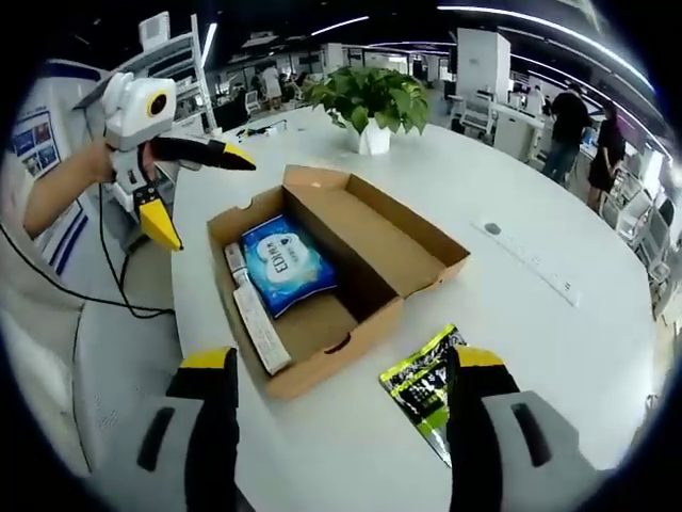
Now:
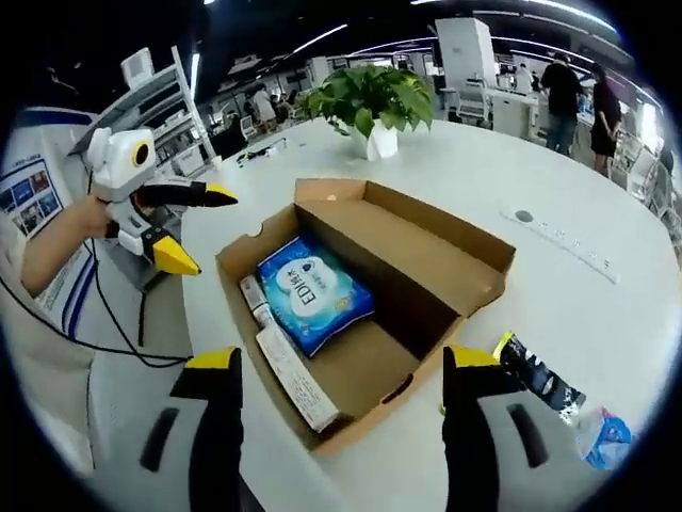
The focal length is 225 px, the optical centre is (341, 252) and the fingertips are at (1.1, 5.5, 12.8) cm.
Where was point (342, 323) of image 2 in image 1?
[307, 291]
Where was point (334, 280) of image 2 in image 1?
[305, 255]
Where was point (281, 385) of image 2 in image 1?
[248, 333]
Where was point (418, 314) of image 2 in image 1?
[368, 291]
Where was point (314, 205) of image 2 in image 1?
[299, 189]
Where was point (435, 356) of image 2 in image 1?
[372, 324]
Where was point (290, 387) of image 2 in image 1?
[255, 335]
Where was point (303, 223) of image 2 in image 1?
[287, 203]
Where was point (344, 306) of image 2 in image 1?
[310, 277]
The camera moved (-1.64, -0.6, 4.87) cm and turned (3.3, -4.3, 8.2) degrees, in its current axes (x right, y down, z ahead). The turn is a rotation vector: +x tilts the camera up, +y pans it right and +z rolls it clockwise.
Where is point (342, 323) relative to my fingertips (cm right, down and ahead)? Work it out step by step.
Match in image 1: (307, 291)
Lens distortion: too large to triangulate
Depth: about 24.7 cm
Right of the camera: about 0.2 cm
Down from the camera: about 8.1 cm
From the fingertips = (right, down, depth) - fingertips = (0.2, 8.1, 24.7) - (1.1, 5.5, 12.8) = (-0.9, 2.6, 11.9) cm
Between the fingers? no
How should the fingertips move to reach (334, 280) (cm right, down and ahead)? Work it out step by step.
Match in image 1: (305, 255)
Lens distortion: small
Without the rotation = (305, 255) rotated by (-3.3, 4.3, -8.2) degrees = (324, 272)
Shift in x = 324 - 334 = -10 px
Pixels from centre = 324 - 341 = -17 px
Depth = (focal length * move right - pixels from centre * move ahead) / shift = (225 * (-1.64) - (-17) * 4.87) / (-10) = (-369 - (-82.79)) / (-10) = -286.21 / (-10) = 28.6 cm
Right of the camera = (x - centre x) * depth / focal length = (334 - 341) * 28.6 / 225 = -0.9 cm
Down from the camera = (y - centre y) * depth / focal length = (280 - 252) * 28.6 / 225 = 3.6 cm
From the fingertips = (right, down, depth) - fingertips = (-0.9, 3.6, 28.6) - (1.1, 5.5, 12.8) = (-2.0, -1.9, 15.8) cm
Between the fingers? no
